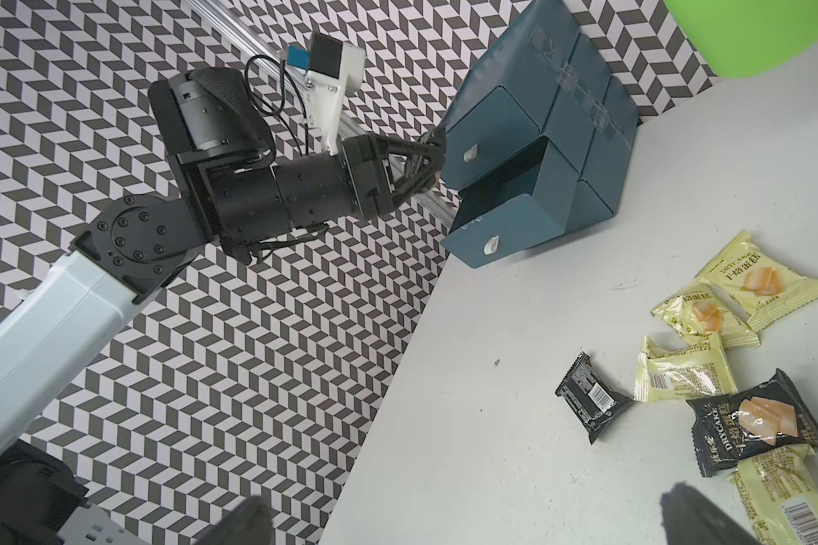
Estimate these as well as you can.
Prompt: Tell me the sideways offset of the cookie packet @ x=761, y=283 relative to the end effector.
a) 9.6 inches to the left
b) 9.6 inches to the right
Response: b)

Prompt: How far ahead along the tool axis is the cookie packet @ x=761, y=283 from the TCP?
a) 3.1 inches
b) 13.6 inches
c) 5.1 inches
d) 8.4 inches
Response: d)

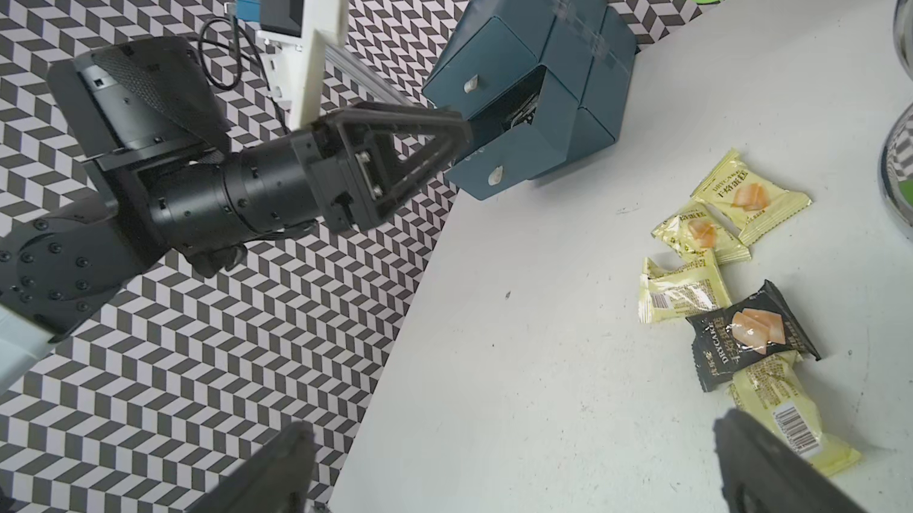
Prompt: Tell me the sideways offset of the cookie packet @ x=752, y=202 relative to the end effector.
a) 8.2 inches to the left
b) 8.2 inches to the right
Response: b)

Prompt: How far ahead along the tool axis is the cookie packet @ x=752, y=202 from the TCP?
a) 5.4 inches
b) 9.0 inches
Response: b)

